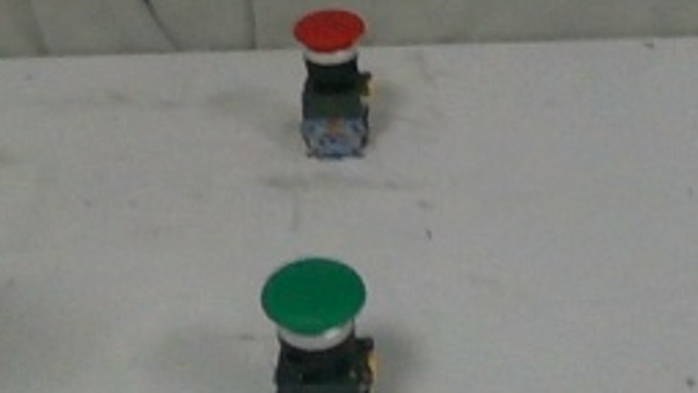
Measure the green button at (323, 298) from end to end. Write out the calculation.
Real size ≈ 3.7 cm
Edges: (262, 298), (364, 298)
Apparent size = 364 - 262 = 102 px
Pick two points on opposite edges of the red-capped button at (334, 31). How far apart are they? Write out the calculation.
Real size ≈ 3.7 cm
Edges: (295, 31), (364, 31)
Apparent size = 364 - 295 = 69 px
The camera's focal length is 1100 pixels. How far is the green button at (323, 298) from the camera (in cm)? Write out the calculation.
Distance = focal length * real size / apparent size = 1100 * 3.7 / 102 = 39.9 cm
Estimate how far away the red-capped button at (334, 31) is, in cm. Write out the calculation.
Distance = focal length * real size / apparent size = 1100 * 3.7 / 69 = 59.0 cm
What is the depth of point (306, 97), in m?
0.597
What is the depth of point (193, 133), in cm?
64.6
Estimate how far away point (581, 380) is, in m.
0.454
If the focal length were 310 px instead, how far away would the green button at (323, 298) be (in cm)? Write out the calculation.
Distance = focal length * real size / apparent size = 310 * 3.7 / 102 = 11.2 cm
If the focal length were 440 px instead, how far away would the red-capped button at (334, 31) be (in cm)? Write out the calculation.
Distance = focal length * real size / apparent size = 440 * 3.7 / 69 = 23.6 cm
